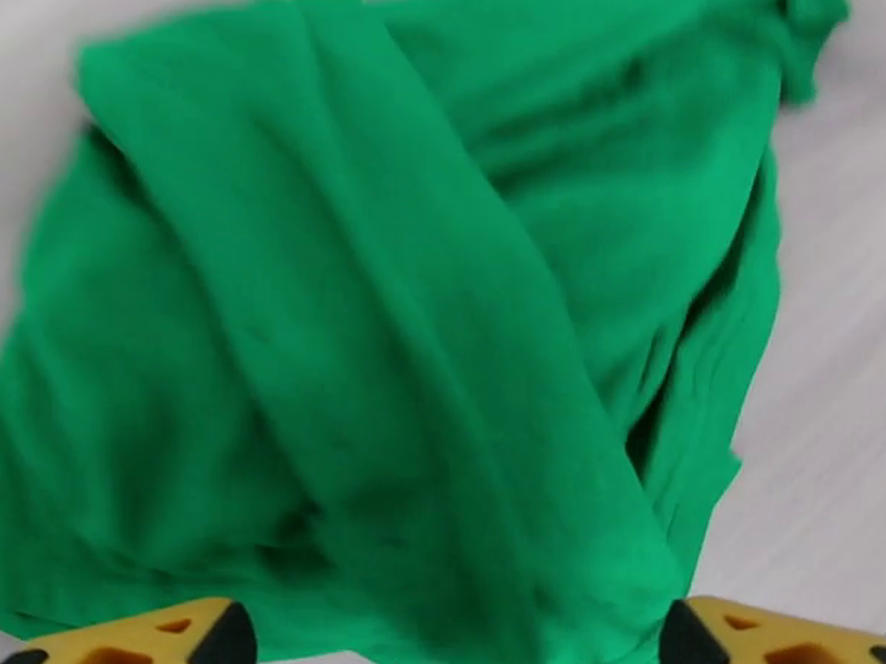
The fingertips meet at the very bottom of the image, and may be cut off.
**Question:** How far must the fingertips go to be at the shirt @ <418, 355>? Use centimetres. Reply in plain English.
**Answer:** About 7.4 centimetres.

